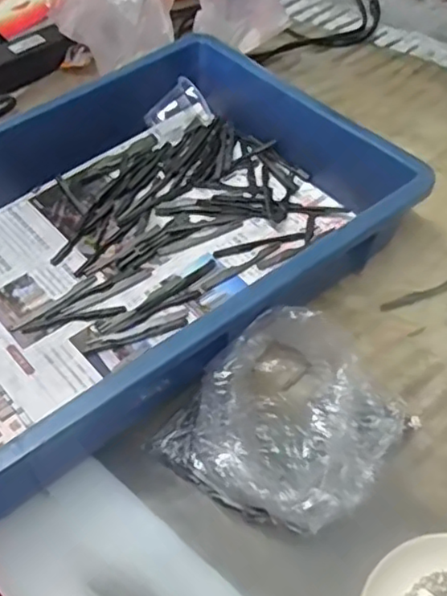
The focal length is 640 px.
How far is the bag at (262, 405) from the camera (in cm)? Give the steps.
Endpoints: (344, 330), (211, 500)
True size ~ 14.2 cm
Apparent size = sqrt((344 - 211)**2 + (500 - 330)**2) = 216 px
Distance = focal length * true size / apparent size = 640 * 14.2 / 216 = 42.1 cm
